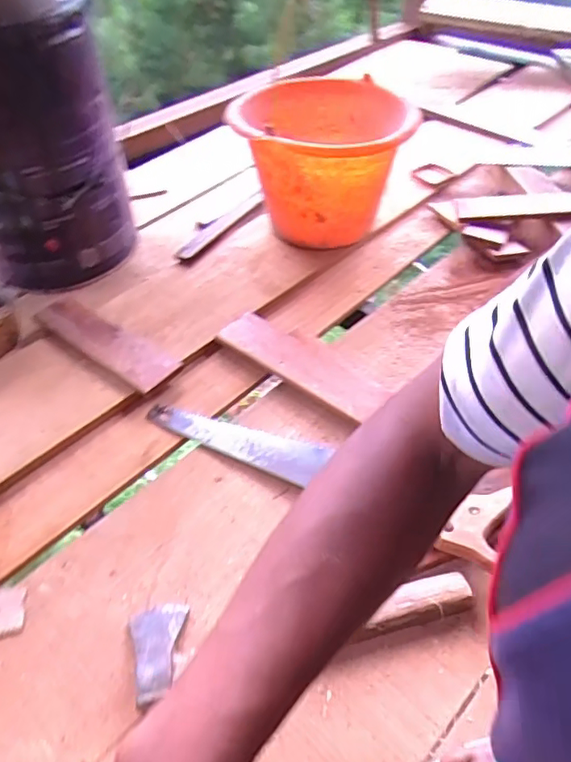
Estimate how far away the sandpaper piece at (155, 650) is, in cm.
52.3
